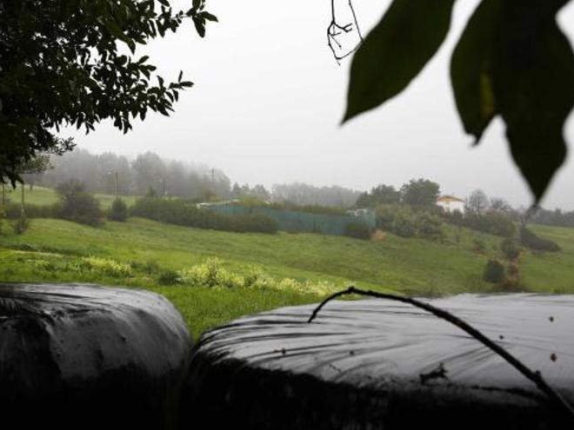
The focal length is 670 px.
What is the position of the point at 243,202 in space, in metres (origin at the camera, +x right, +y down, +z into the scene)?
(-2.78, -0.77, 42.38)

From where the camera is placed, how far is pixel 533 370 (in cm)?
118

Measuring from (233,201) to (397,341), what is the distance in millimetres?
41721

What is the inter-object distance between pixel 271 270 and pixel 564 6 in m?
30.7

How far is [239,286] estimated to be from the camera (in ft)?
66.8

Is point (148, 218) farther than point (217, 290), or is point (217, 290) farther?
point (148, 218)

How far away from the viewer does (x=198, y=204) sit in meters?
42.5

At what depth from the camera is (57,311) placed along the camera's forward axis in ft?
6.46

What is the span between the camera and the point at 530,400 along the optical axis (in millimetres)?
1090

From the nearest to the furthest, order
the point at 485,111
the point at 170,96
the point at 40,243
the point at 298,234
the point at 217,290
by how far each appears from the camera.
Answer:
1. the point at 485,111
2. the point at 170,96
3. the point at 217,290
4. the point at 40,243
5. the point at 298,234

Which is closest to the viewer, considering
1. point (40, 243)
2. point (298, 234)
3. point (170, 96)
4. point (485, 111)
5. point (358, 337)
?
point (485, 111)

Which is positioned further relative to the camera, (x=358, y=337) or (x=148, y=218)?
(x=148, y=218)

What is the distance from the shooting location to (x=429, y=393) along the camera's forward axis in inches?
44.7

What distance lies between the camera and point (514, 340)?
1.41 m

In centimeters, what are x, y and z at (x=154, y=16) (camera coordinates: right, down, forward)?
(-67, -100, 336)

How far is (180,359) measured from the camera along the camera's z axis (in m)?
2.21

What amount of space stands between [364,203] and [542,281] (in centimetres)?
1245

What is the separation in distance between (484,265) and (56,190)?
26241 mm

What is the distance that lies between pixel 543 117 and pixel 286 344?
1.25 meters

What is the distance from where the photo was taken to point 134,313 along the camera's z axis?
2.12 metres

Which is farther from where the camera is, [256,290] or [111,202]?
[111,202]

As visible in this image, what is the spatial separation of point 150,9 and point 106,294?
161 centimetres

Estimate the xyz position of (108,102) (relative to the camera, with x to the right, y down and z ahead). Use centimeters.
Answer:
(-91, -58, 340)
